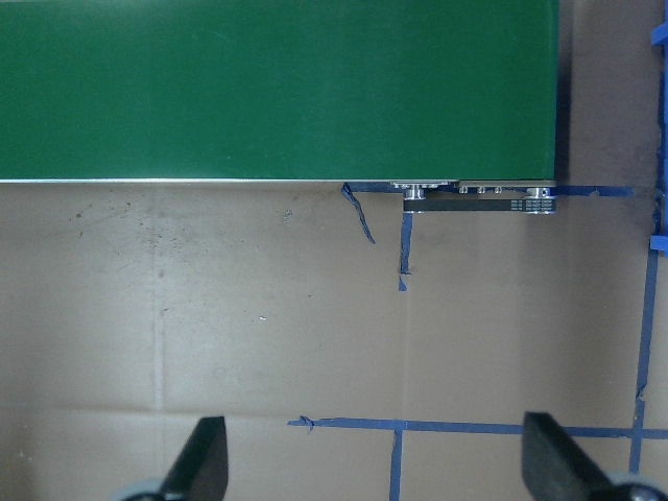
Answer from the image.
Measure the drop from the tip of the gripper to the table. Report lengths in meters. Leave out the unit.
0.322
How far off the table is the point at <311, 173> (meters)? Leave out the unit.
0.072
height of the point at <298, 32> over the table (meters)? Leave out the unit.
0.071
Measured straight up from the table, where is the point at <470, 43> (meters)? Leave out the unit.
0.071
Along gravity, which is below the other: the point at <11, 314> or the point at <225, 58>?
point at <11, 314>
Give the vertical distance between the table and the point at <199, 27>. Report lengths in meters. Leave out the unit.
0.071
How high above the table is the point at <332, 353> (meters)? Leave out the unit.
0.000
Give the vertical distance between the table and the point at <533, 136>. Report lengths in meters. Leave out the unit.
0.071
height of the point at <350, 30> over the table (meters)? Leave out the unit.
0.071
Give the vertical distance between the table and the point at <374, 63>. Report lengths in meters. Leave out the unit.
0.071
